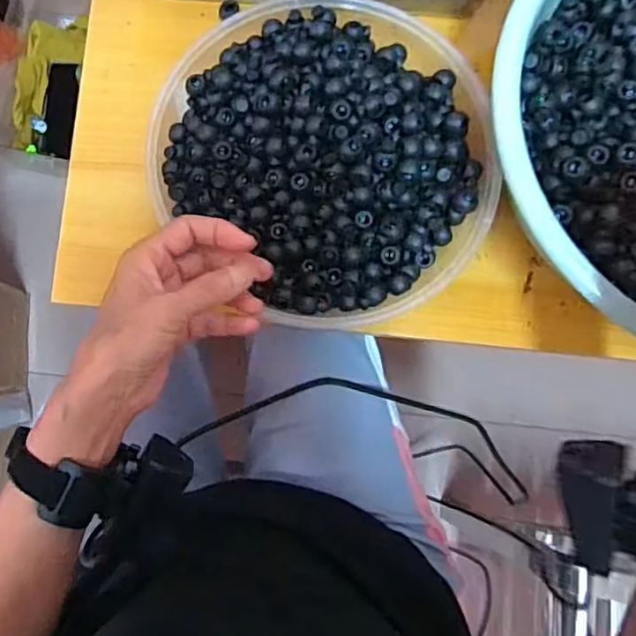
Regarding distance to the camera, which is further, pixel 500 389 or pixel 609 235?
pixel 500 389

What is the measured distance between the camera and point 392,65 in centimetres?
44.0

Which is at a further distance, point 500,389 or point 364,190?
point 500,389

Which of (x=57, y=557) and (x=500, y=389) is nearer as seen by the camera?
(x=57, y=557)

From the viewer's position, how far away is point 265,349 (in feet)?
1.719

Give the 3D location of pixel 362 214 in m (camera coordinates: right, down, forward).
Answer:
(0.024, -0.072, 0.434)

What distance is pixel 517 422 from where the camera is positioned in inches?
37.19

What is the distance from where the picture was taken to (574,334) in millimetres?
482

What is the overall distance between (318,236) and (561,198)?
14.4cm

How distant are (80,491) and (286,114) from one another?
26.9 centimetres

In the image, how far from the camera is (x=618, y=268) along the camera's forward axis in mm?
423

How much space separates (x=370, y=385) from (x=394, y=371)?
1.300ft

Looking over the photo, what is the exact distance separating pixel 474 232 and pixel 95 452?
0.271m

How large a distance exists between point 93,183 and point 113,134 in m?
0.042

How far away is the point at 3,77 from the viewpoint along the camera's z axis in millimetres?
834

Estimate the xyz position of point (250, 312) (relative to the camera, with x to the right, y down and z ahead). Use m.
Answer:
(-0.041, -0.004, 0.353)

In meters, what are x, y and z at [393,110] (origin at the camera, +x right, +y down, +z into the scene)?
(0.045, -0.141, 0.432)

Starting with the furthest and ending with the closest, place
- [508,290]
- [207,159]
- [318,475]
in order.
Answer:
[318,475] > [508,290] > [207,159]

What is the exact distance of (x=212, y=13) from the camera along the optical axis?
45.0cm

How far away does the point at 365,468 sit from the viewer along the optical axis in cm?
51.8

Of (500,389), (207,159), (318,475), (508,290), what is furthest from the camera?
(500,389)

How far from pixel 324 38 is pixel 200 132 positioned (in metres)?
0.107

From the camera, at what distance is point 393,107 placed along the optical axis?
1.415 feet
